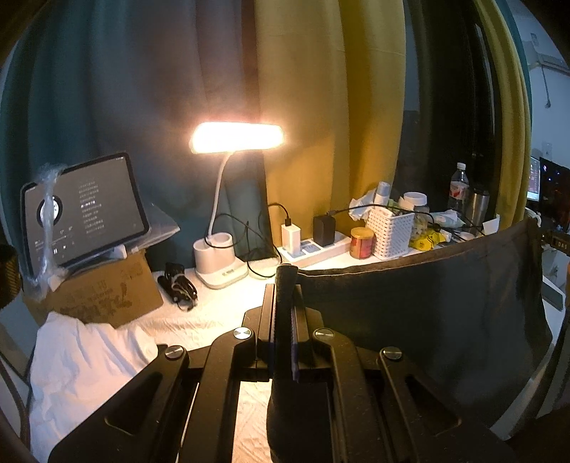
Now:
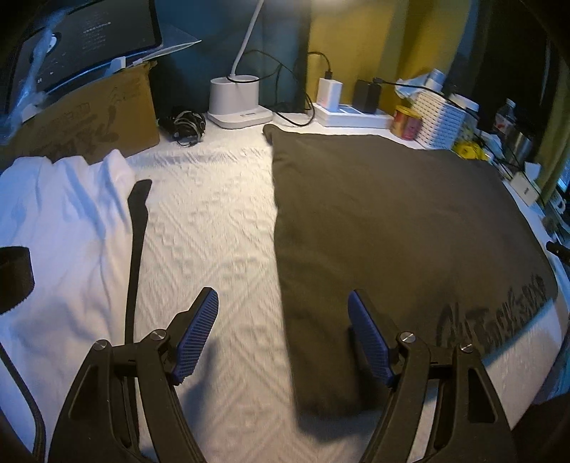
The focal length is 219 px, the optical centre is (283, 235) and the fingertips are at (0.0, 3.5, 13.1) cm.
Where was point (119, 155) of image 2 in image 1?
[141, 331]
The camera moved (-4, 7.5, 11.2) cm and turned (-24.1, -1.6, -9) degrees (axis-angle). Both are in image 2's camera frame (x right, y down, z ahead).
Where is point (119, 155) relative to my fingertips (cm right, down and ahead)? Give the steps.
In image 1: (141, 331)
Lens distortion: too large to triangulate
Depth by eye ≈ 16.7 cm
Right of the camera ≈ -17.0 cm
Down from the camera ≈ -8.2 cm
From the fingertips = (right, down, depth) - fingertips = (-17.0, -8.2, 16.7) - (0.0, 3.5, 13.1) = (-17.0, -11.7, 3.6) cm
Would the fingertips close on that exact spot? no
